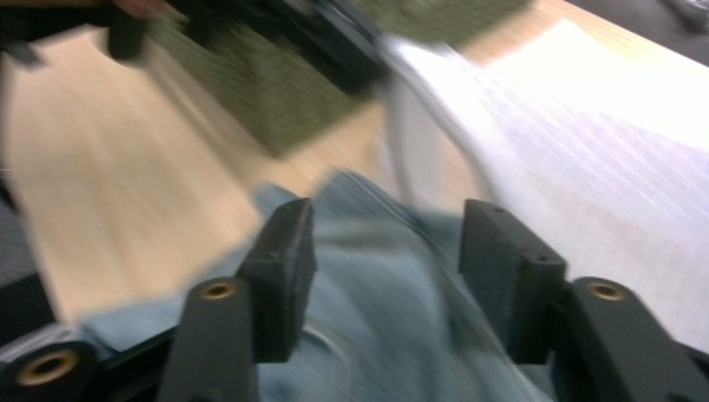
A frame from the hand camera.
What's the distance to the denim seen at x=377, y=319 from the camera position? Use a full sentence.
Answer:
The denim seen at x=377, y=319 sits 22.4 cm from the camera.
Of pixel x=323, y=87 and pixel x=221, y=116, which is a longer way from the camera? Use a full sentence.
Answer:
Ranking pixel x=323, y=87 and pixel x=221, y=116 by depth, the farther comes out as pixel x=221, y=116.
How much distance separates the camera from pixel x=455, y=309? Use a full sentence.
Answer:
From the viewpoint of this photo, pixel x=455, y=309 is 22.6 cm away.
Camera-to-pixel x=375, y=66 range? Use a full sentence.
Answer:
Pixel x=375, y=66 appears at a camera distance of 15.0 cm.
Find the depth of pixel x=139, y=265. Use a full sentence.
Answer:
From the lens, pixel x=139, y=265 is about 25.2 cm away.
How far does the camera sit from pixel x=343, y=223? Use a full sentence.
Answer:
The scene depth at pixel x=343, y=223 is 26.2 cm.
